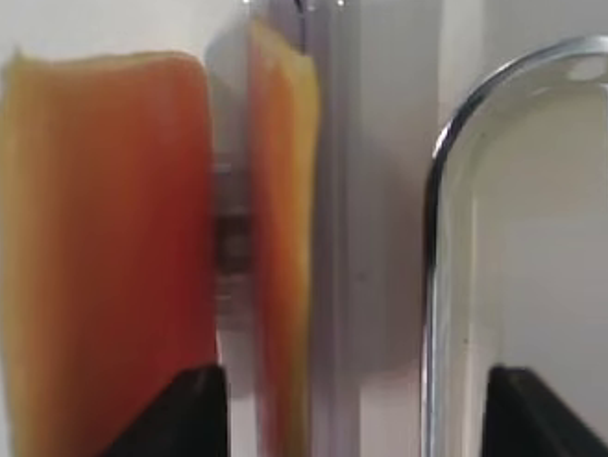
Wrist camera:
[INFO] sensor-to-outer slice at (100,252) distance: 11.3 centimetres.
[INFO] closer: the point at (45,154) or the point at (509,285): The point at (45,154).
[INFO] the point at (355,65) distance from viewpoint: 18.1 centimetres.
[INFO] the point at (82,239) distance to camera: 10.7 centimetres.
